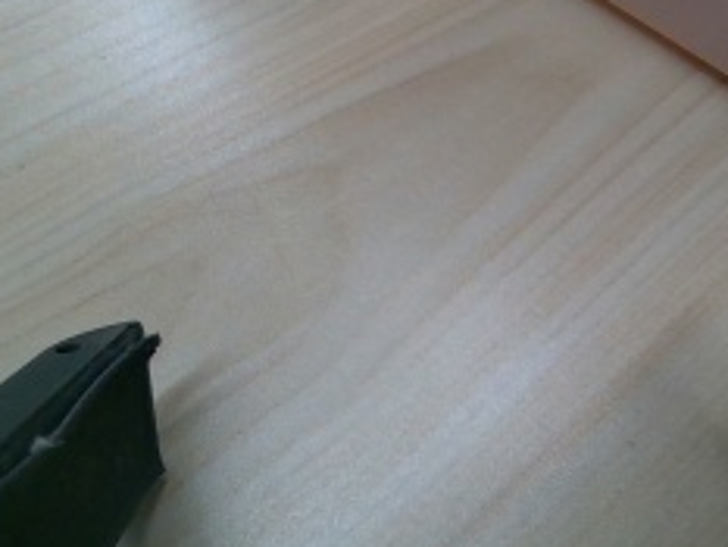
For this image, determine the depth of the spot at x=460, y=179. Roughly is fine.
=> 12 cm or so.
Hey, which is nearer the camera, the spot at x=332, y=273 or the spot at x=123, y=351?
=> That's the spot at x=123, y=351.
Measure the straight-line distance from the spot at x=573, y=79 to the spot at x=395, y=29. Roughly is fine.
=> Approximately 4 cm.
